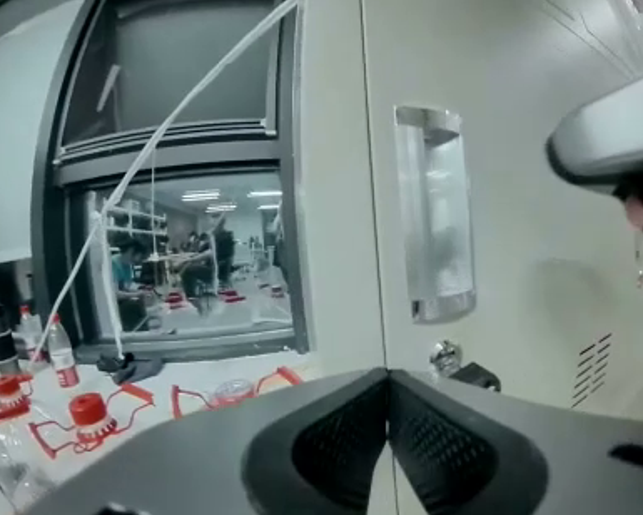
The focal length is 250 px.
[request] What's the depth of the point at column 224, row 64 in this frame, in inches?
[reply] 19.0 in
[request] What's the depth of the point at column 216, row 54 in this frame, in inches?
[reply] 32.6 in
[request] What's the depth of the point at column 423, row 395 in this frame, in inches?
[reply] 3.2 in
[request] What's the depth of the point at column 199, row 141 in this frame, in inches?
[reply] 29.6 in
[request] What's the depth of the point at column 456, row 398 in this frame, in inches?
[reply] 2.9 in
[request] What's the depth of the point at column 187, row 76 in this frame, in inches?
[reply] 32.8 in
